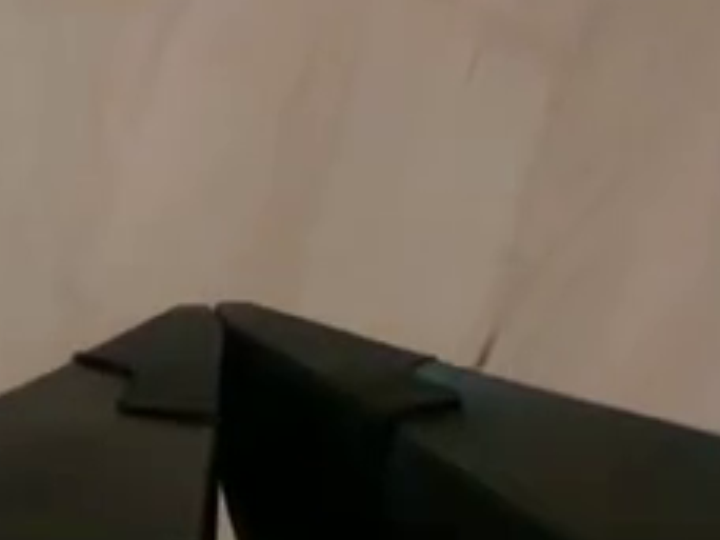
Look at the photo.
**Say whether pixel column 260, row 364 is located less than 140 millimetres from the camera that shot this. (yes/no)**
Yes

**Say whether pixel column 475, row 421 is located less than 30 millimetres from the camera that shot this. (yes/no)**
No

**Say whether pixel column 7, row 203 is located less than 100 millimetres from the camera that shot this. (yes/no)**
No

